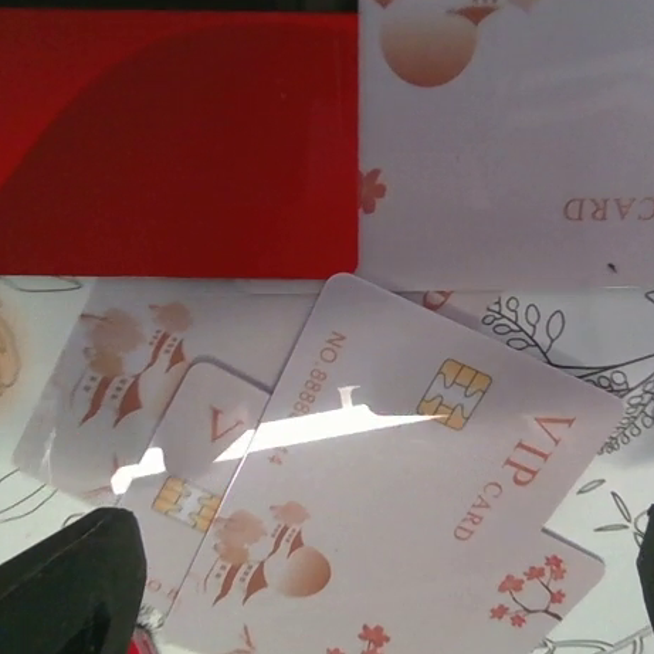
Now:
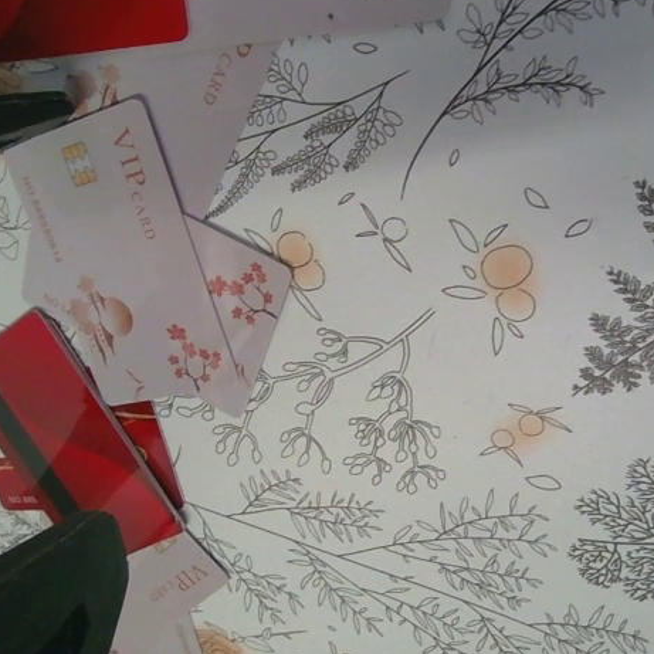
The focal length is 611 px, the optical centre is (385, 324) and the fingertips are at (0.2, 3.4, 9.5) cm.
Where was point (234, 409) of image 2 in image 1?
out of view
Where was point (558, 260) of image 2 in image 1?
out of view
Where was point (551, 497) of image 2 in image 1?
out of view
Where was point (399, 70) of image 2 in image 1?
out of view
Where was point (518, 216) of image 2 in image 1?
out of view
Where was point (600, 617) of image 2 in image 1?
out of view
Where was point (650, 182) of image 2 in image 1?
out of view
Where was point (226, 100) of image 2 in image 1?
[410, 358]
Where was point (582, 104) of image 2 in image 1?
out of view
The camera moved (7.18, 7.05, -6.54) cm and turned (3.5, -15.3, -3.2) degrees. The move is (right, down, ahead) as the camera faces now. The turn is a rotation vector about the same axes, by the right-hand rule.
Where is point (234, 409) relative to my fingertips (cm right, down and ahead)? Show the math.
Same point in image 1: out of view, so can't triangulate
Estimated depth ≈ 18.8 cm
Right of the camera = (x - centre x) * depth / focal length = (234 - 385) * 18.8 / 611 = -4.6 cm
Down from the camera = (y - centre y) * depth / focal length = (409 - 324) * 18.8 / 611 = 2.6 cm
Offset = (right, down, depth) - fingertips = (-4.6, 2.6, 18.8) - (0.2, 3.4, 9.5) = (-4.8, -0.8, 9.3) cm
Between the fingers? no
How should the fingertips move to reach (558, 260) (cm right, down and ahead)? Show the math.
Same point in image 1: out of view, so can't triangulate
Estimated depth ≈ 14.8 cm
Right of the camera = (x - centre x) * depth / focal length = (558 - 385) * 14.8 / 611 = 4.2 cm
Down from the camera = (y - centre y) * depth / focal length = (260 - 324) * 14.8 / 611 = -1.6 cm
Offset = (right, down, depth) - fingertips = (4.2, -1.6, 14.8) - (0.2, 3.4, 9.5) = (4.0, -5.0, 5.3) cm
Between the fingers? no
